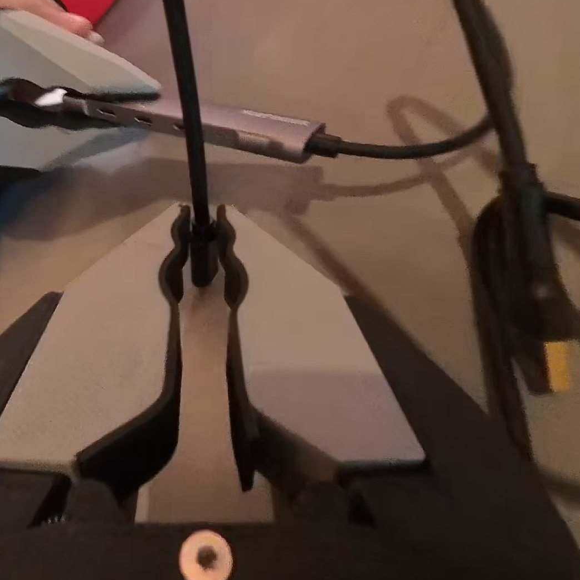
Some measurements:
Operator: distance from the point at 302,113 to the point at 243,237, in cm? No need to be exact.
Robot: 10
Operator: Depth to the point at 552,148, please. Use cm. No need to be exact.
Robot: 15
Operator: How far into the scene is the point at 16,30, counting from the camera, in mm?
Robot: 141
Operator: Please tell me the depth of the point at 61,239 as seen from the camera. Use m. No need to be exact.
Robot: 0.25
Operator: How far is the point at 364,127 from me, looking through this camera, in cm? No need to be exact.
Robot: 18
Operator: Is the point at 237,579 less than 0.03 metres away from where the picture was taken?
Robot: no
